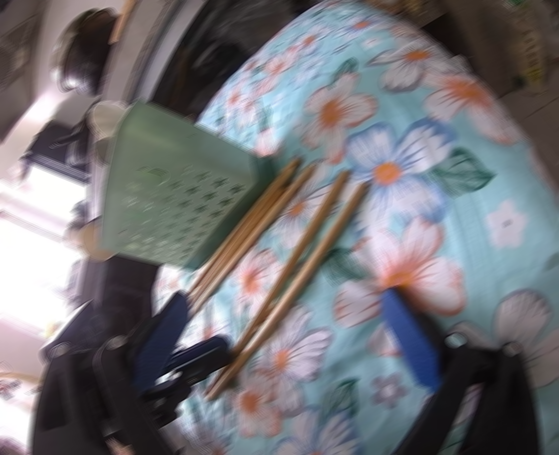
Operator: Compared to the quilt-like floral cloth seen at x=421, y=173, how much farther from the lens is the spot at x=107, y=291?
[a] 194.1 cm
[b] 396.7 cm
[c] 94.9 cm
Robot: [c] 94.9 cm
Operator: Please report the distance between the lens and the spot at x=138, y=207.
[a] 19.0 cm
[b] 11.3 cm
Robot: [a] 19.0 cm
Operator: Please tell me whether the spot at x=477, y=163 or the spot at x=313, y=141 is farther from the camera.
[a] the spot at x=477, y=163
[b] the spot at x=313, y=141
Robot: [b] the spot at x=313, y=141
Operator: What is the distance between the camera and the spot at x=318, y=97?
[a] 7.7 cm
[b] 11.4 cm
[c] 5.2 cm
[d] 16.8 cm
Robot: [d] 16.8 cm
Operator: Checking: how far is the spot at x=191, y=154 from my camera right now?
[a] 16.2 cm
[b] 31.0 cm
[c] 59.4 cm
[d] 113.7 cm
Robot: [a] 16.2 cm
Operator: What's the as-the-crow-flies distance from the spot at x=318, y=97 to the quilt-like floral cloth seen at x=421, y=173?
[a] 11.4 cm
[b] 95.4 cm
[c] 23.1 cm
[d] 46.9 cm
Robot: [a] 11.4 cm
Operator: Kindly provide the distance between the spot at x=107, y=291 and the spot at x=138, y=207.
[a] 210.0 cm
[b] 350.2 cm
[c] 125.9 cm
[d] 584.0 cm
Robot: [c] 125.9 cm
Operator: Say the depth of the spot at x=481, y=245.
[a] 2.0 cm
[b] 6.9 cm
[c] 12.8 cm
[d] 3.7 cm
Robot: [b] 6.9 cm
